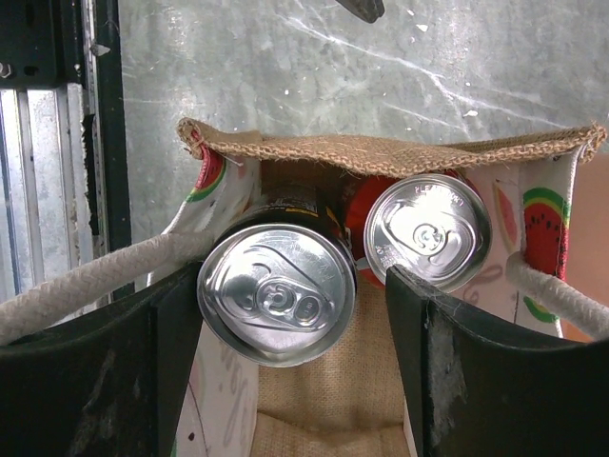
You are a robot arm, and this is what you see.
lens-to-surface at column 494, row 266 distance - 164 millimeters
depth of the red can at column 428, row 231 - 157 millimeters
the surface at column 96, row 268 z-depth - 101 millimeters
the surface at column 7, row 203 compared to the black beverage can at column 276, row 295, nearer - The black beverage can at column 276, row 295
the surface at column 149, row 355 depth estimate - 92 millimeters
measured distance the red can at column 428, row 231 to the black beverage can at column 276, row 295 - 71 millimeters
